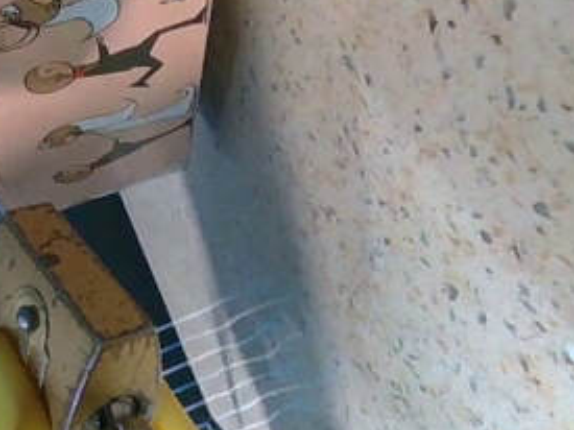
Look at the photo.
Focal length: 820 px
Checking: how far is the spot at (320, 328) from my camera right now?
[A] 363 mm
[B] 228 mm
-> [B]
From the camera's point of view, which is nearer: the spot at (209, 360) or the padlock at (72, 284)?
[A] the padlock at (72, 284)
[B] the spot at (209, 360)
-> [A]
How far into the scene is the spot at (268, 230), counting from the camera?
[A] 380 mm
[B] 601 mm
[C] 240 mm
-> [C]
